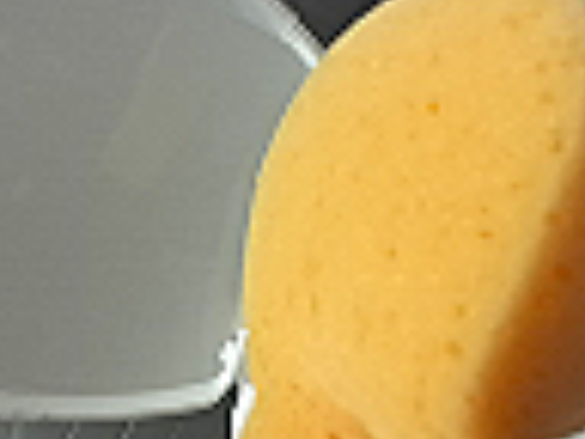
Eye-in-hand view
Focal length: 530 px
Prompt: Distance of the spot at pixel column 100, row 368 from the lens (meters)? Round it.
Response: 0.43 m

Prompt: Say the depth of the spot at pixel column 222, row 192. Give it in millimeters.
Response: 430 mm

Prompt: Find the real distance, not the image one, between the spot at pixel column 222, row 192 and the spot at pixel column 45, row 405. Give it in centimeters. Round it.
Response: 21 cm

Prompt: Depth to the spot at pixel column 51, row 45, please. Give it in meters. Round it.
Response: 0.38 m

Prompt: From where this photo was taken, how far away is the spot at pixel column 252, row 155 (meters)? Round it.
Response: 0.43 m

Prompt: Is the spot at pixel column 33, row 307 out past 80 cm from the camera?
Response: no

